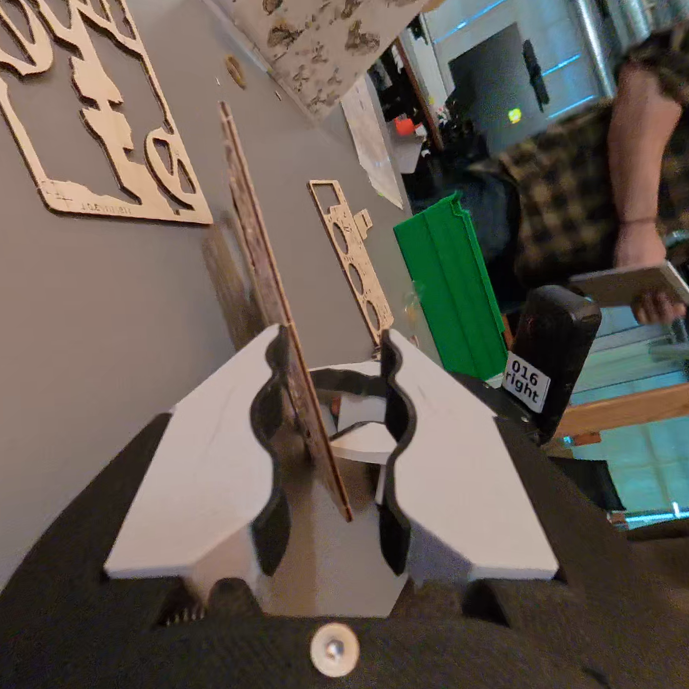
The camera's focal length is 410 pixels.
What's the camera's distance to the green bin at <449, 283> (cm)? Answer in a sentence.

Its depth is about 64 centimeters.

How far into the scene is the point at <522, 282>, counting from the camera (cm)? Tell me briefly.

Roughly 109 centimeters.

Quick one: depth of the emptied wooden sheet at <68, 48> (cm)? Tell me briefly.

Depth: 18 centimeters.

